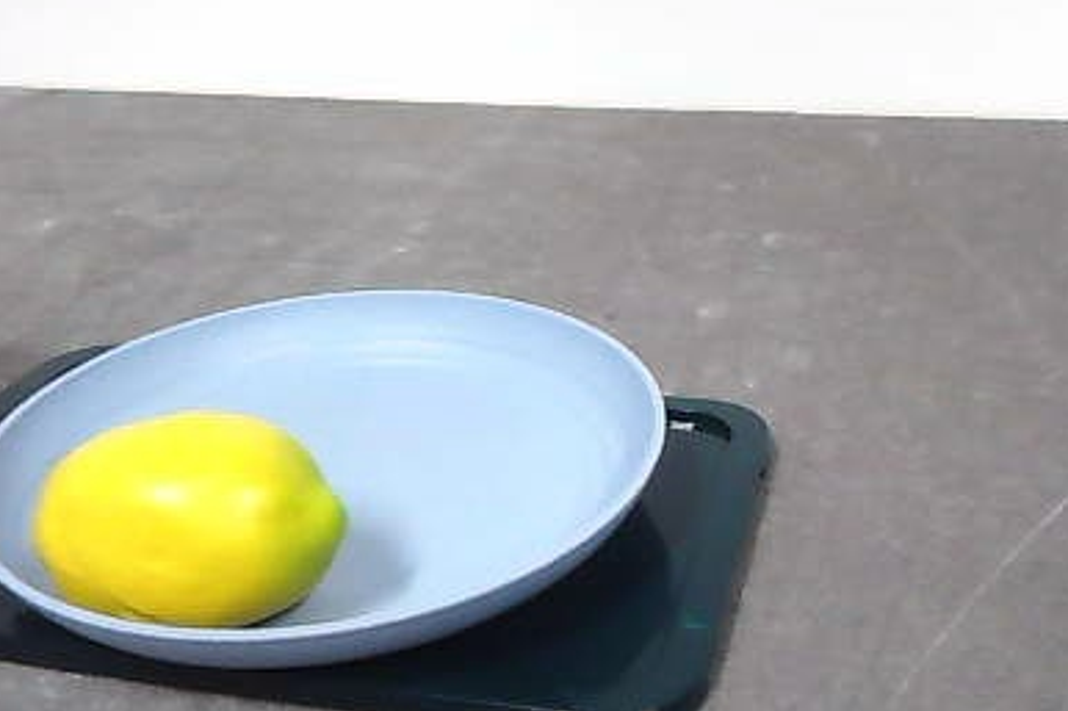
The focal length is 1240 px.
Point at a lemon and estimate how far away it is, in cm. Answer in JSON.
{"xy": [195, 518], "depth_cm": 29.7}
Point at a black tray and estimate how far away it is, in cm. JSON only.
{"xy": [626, 637], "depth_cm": 32.6}
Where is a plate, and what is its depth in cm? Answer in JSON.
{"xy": [482, 430], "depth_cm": 40.5}
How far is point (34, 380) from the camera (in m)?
0.449
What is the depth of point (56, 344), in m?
0.497
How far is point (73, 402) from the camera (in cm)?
39.6
